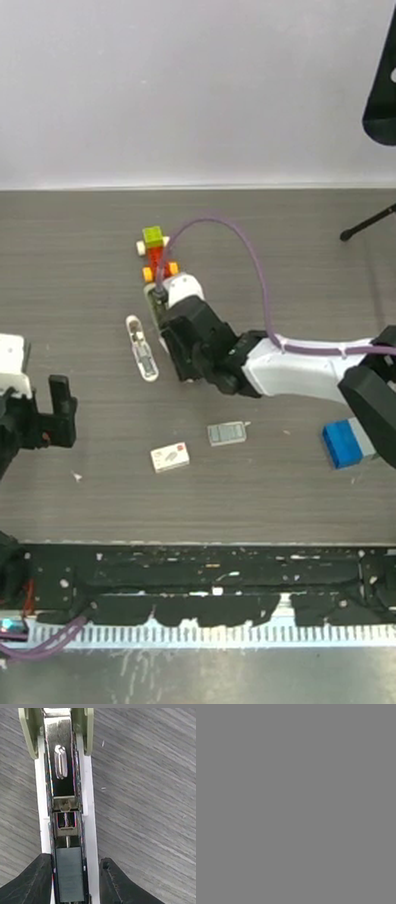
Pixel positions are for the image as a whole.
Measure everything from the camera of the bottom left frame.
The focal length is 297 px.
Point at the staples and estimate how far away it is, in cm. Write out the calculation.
Pixel: (69, 876)
Edge pixels: (67, 847), (71, 901)
Apparent span = √((71 − 67)² + (901 − 847)²) = 54 px
True span ≈ 2.6 cm
Depth = focal length × true span ÷ apparent span = 297 × 2.6 ÷ 54 = 14.3 cm
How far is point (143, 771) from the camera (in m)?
0.17
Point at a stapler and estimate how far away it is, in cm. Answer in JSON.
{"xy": [61, 767], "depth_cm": 13.4}
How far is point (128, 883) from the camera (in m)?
0.11
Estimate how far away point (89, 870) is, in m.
0.14
